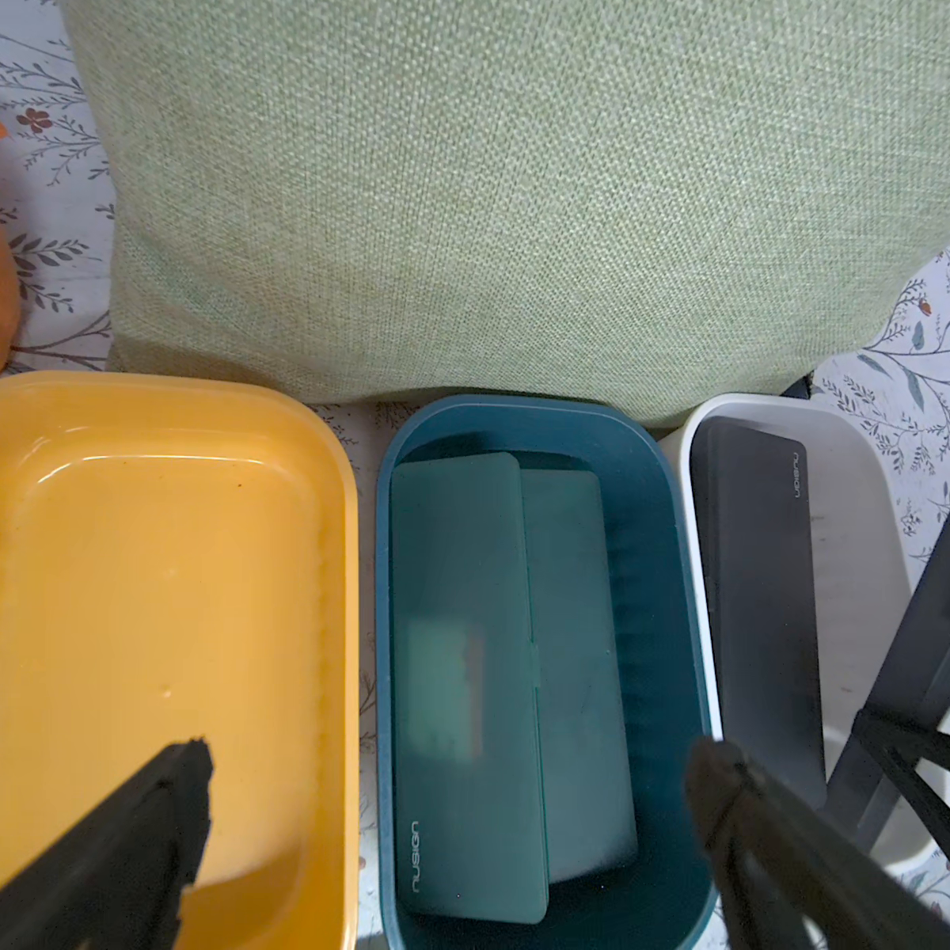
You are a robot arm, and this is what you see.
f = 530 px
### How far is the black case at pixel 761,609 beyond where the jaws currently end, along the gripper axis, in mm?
roughly 172 millimeters

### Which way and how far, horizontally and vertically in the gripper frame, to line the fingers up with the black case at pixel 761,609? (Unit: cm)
right 16.9 centimeters, down 11.4 centimeters

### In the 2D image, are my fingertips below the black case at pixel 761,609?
yes

